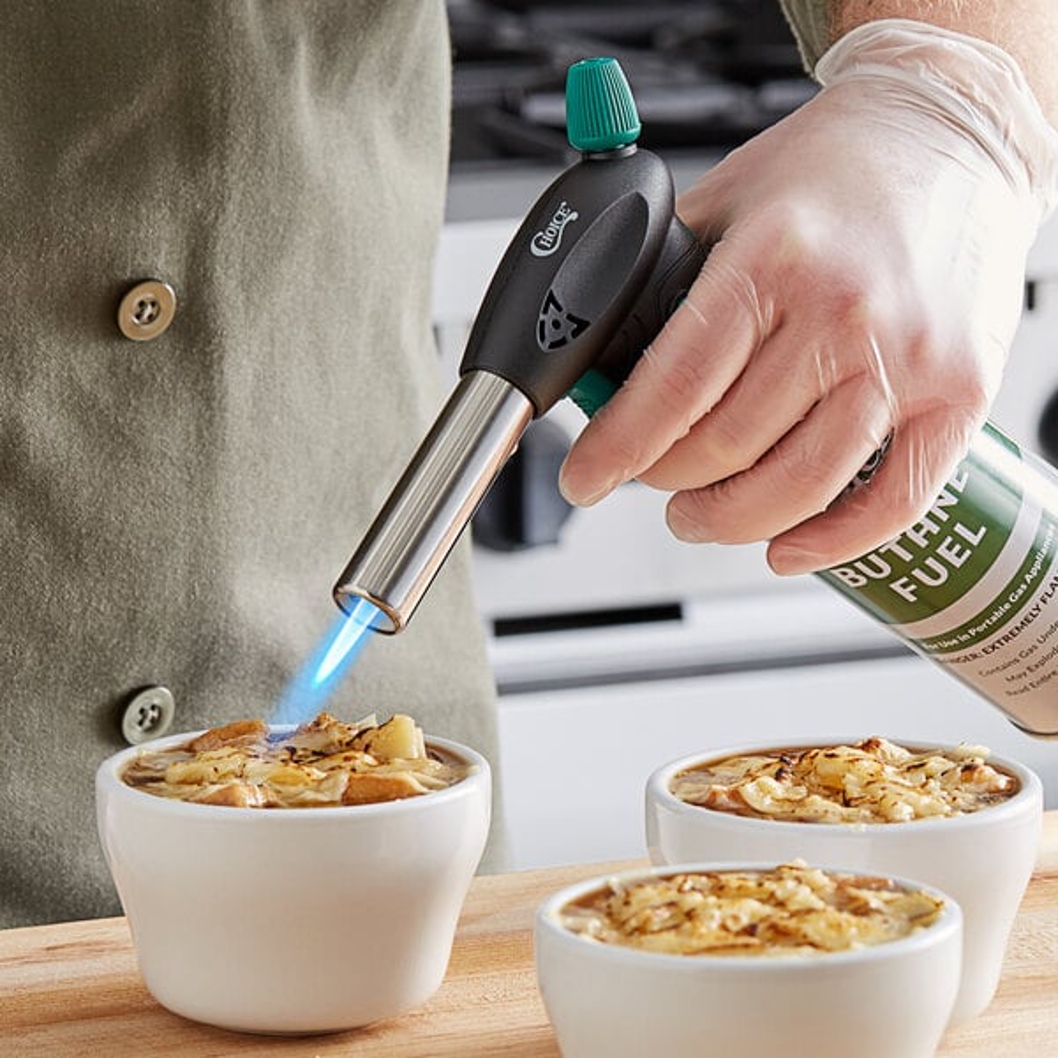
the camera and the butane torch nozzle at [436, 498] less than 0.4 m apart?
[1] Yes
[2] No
[2] No
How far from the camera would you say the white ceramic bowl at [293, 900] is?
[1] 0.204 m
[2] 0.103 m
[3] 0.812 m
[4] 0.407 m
[3] 0.812 m
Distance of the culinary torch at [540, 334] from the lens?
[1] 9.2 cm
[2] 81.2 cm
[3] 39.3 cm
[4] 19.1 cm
[2] 81.2 cm
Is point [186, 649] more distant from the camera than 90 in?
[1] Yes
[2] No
[2] No
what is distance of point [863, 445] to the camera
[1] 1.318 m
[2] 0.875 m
[2] 0.875 m
